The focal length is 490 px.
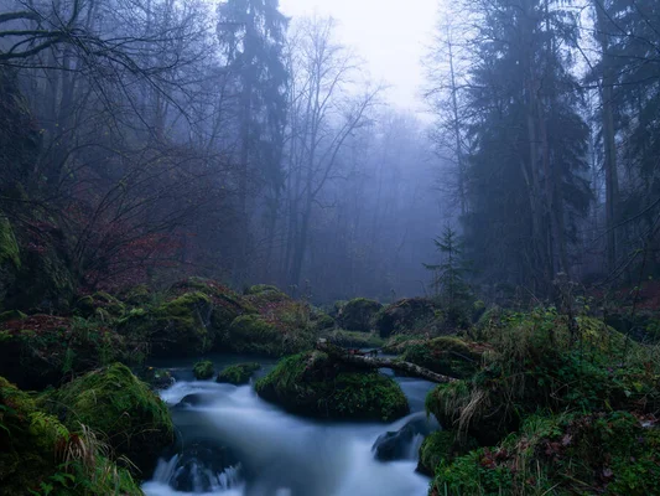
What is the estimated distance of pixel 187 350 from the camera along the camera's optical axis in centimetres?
1068

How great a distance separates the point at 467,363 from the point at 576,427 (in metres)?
3.89

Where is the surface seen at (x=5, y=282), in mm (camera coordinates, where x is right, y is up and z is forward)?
(-5917, -621, 8785)

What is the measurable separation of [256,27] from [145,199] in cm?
1703

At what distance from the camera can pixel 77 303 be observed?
1054 centimetres

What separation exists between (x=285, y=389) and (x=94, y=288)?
7389 millimetres

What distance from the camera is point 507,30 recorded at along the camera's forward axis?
1986cm

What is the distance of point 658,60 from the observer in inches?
339

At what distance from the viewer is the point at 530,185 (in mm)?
19029

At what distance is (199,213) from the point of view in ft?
52.9

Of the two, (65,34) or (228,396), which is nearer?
(65,34)

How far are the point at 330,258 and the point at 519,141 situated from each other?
2146 centimetres

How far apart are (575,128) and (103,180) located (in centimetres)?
1817

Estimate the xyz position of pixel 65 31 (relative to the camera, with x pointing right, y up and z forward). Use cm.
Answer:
(-352, 287, 642)

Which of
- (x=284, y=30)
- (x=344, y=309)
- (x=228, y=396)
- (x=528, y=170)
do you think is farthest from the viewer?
(x=284, y=30)

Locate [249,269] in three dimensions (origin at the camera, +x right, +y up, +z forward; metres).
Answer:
(-4.19, -1.13, 25.25)

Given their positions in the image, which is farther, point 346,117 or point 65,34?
point 346,117

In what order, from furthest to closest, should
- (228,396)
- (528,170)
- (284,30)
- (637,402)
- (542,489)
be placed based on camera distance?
(284,30), (528,170), (228,396), (637,402), (542,489)

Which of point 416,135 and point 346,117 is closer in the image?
point 346,117

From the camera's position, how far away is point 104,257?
1258 cm

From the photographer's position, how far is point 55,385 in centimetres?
660

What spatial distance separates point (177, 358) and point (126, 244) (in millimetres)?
4505

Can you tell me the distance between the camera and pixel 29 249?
990 centimetres
